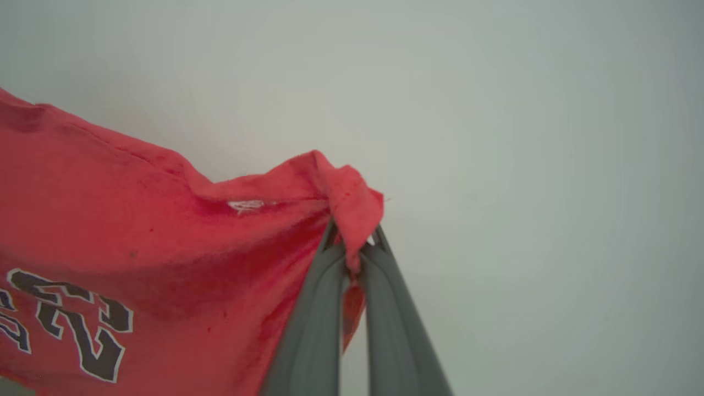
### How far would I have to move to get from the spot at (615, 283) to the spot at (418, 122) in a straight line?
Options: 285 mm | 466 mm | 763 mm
285 mm

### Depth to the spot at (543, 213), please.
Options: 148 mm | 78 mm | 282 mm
282 mm

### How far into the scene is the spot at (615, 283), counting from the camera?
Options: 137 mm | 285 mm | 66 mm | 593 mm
285 mm

